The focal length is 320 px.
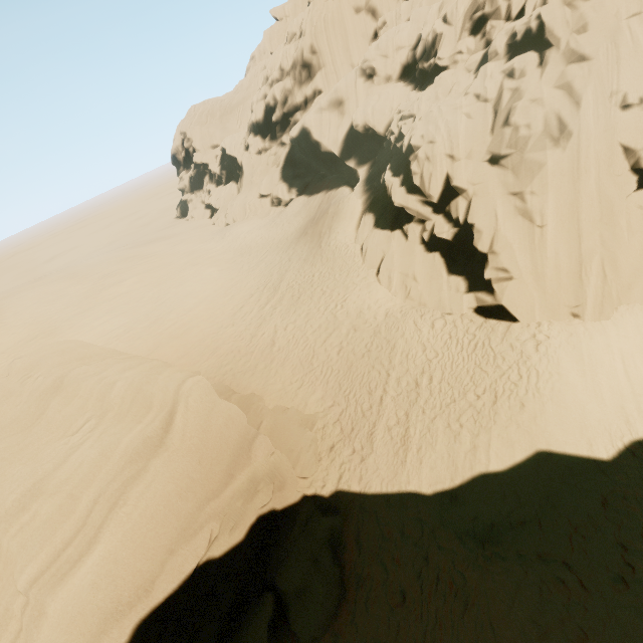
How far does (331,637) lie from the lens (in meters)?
7.48

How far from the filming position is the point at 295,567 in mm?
8531

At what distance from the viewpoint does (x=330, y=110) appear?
2880 cm

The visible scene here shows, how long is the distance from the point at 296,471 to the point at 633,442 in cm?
961

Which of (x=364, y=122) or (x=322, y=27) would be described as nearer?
(x=364, y=122)

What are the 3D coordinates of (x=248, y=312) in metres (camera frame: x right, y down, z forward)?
(-4.39, -0.52, 19.39)

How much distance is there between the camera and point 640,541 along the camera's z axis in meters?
7.21

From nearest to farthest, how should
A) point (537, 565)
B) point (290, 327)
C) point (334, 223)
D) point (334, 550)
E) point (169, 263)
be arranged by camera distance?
point (537, 565) → point (334, 550) → point (290, 327) → point (334, 223) → point (169, 263)

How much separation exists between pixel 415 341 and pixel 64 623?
40.0 feet

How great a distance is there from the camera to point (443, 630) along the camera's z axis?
713cm

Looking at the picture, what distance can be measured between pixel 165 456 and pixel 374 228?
16432 mm

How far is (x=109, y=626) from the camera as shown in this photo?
5988mm

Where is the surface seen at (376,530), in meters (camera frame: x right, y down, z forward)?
(1.54, 5.87, 9.02)

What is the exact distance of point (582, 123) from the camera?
11438mm

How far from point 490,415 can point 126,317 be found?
66.9 feet

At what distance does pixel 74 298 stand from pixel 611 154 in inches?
1219

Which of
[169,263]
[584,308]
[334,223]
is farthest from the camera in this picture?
[169,263]

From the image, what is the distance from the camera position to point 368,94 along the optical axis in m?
25.8

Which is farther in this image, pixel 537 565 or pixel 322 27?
pixel 322 27

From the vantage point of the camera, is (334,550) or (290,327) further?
(290,327)

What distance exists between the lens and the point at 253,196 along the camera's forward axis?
1543 inches

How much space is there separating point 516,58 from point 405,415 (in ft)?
53.9

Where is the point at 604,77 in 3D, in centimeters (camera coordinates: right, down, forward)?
(1014, -873, 1152)
